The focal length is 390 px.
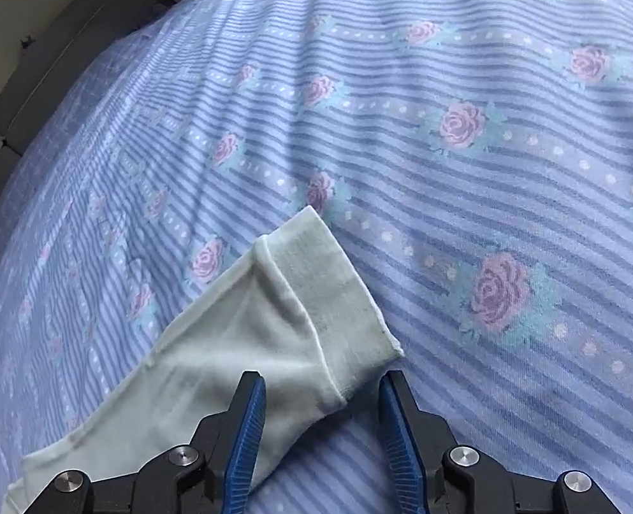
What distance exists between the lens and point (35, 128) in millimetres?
1311

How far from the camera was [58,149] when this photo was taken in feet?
3.25

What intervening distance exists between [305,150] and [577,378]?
5.79 inches

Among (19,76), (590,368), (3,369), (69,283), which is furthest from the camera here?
(19,76)

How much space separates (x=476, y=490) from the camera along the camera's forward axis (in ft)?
0.20

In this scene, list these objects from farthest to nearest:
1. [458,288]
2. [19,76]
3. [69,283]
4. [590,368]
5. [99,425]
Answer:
[19,76] → [69,283] → [99,425] → [458,288] → [590,368]

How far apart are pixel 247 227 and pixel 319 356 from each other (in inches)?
3.13

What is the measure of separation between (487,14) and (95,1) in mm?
1922

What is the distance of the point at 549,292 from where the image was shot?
94mm

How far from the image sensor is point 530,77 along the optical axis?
0.12 meters

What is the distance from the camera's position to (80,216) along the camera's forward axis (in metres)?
0.35

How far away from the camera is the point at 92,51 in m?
1.31

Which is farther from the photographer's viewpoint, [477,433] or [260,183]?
[260,183]

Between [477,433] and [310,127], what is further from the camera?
[310,127]

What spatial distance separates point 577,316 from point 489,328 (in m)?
0.03

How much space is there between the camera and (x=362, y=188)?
15.0 cm

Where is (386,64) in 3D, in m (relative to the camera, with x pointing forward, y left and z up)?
(0.174, -0.034, 0.094)

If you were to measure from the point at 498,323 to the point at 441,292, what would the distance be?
2.1cm

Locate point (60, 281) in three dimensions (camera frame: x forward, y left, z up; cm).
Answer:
(30.8, 23.6, -2.0)

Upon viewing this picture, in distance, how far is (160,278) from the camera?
208mm

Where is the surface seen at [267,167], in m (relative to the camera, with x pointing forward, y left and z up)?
(0.192, 0.024, 0.044)

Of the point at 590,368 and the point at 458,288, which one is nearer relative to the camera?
the point at 590,368

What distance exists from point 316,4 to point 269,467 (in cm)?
29.1
